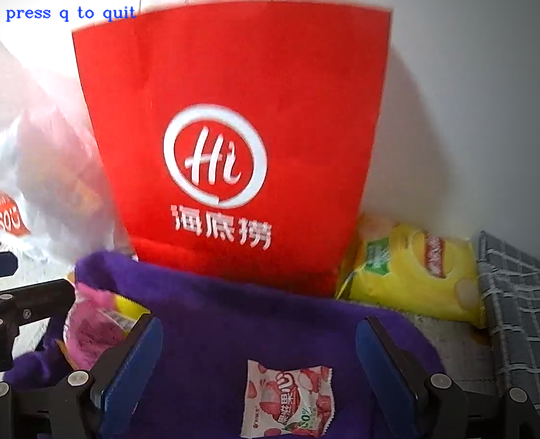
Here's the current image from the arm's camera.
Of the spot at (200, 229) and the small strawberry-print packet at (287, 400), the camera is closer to the small strawberry-print packet at (287, 400).
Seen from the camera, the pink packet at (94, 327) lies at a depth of 195 millimeters.
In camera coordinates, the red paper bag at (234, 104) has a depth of 184 millimeters.
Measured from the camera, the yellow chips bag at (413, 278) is 276 millimeters away.
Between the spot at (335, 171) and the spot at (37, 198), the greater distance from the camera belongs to the spot at (37, 198).
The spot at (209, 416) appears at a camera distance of 200 millimeters.
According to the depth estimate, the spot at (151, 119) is 204 millimeters from the camera.
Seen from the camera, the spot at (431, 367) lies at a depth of 215 millimeters.
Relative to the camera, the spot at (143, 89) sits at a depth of 188 millimeters.
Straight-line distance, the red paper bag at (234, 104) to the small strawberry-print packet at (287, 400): 217 millimeters.
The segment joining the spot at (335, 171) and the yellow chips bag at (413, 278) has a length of 158 millimeters.
